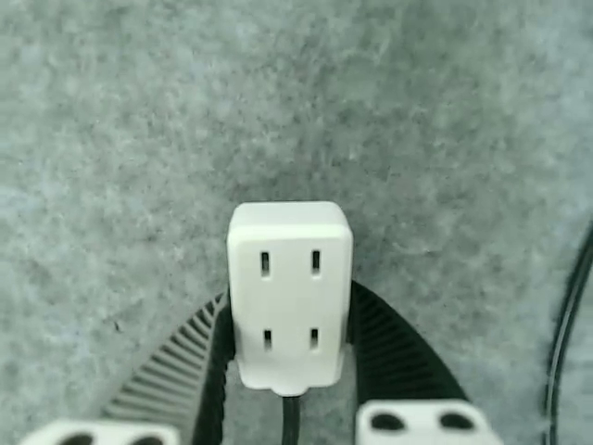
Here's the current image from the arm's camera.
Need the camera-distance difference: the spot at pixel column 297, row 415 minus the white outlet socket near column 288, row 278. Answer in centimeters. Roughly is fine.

3 cm.

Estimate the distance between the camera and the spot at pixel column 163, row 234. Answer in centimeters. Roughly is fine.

The spot at pixel column 163, row 234 sits about 11 cm away.

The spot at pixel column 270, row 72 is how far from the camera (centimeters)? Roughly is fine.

Maybe 10 cm.

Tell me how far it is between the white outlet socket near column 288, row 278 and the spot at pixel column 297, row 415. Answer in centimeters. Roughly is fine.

It comes to 6 cm.

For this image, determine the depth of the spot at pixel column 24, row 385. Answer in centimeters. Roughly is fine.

The camera is 12 cm from the spot at pixel column 24, row 385.

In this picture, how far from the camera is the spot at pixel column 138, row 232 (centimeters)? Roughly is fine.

I'd estimate 11 cm.

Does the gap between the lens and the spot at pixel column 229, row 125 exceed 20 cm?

no

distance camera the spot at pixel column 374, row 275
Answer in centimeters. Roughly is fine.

That's 12 cm.

